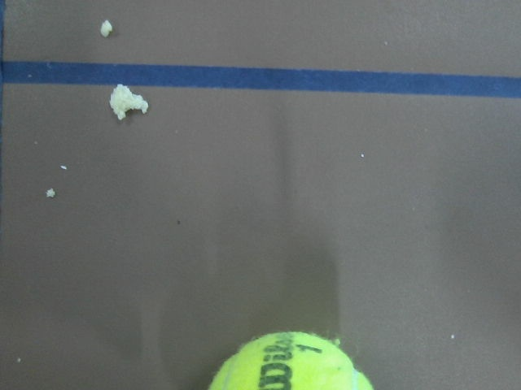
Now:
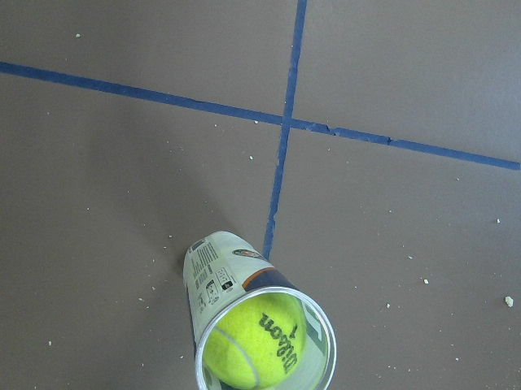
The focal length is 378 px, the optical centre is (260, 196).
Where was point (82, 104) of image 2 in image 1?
[425, 127]
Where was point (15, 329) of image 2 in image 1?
out of view
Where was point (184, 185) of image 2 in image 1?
out of view
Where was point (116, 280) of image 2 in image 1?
out of view
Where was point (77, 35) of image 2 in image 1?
out of view
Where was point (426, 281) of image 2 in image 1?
out of view
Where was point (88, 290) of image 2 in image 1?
out of view
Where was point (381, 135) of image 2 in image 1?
out of view
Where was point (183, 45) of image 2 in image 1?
out of view
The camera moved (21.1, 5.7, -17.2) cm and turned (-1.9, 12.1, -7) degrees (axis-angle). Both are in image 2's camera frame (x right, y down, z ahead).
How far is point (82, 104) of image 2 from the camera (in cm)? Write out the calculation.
Same point in image 1: (425, 127)
Lens distortion: small
Without the rotation = (425, 127) rotated by (1.9, -12.1, 7) degrees = (345, 134)
Disparity in x = 345 − 82 = 263 px
Pixels from centre = 345 − 260 = 85 px
Depth = (focal length × move right − pixels from centre × move ahead) ÷ disparity = (378 × 21.1 − 85 × (-17.2)) ÷ 263 = (7975.8 − (-1462)) ÷ 263 = 9437.8 ÷ 263 = 35.9 cm
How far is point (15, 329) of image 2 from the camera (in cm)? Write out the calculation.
Same point in image 1: out of view, so can't triangulate
Depth ≈ 36.2 cm
